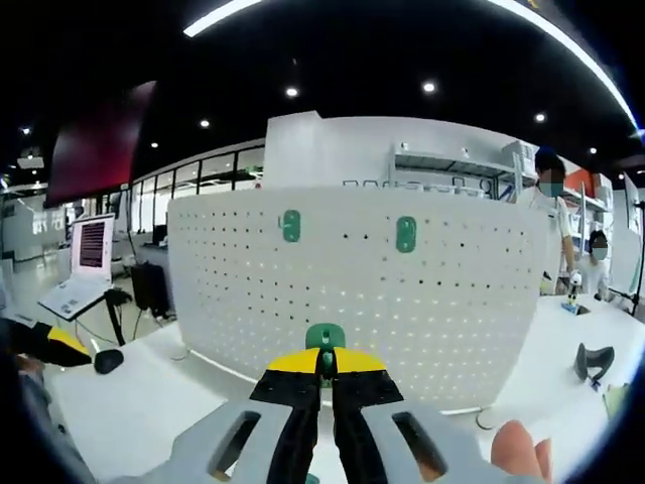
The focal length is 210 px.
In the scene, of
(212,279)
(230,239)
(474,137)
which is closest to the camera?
(230,239)

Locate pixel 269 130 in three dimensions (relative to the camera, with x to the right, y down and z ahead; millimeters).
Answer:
(-797, -1679, 2596)

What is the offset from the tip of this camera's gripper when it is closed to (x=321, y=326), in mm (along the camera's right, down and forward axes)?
(-14, -7, 2)

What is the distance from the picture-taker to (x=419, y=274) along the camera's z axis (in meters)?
0.254

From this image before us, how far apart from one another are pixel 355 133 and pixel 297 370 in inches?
115.10

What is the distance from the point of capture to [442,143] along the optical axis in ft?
7.351

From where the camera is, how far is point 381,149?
2456 mm

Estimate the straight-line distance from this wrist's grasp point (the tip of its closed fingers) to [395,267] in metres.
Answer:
0.158

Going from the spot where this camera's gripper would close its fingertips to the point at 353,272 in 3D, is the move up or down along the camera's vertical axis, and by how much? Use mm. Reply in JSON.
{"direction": "up", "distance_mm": 25}

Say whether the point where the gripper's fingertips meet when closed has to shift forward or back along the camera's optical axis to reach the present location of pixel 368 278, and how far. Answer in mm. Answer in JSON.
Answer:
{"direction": "forward", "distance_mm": 146}

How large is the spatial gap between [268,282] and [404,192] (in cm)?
23.3

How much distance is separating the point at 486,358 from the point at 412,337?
0.146 meters

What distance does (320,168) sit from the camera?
2.634 meters

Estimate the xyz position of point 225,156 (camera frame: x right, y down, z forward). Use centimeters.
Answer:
(-201.2, -185.3, 362.4)

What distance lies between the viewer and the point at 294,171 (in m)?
2.599

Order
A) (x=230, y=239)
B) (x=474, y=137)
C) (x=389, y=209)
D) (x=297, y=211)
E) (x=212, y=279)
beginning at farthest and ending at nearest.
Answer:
(x=474, y=137), (x=212, y=279), (x=230, y=239), (x=297, y=211), (x=389, y=209)

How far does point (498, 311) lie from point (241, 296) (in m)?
0.409

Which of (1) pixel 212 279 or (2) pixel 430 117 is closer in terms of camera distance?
(1) pixel 212 279

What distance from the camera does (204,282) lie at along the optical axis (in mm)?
359

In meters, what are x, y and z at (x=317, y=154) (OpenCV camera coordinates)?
(-0.105, -1.228, 2.568)

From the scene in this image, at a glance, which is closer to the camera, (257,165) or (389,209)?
(389,209)

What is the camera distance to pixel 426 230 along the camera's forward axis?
0.245 meters

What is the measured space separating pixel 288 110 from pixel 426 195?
320.2cm

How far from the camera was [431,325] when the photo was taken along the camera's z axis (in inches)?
10.09

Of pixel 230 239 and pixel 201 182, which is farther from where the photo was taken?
pixel 201 182

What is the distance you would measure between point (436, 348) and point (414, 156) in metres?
2.108

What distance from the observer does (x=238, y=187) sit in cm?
363.8
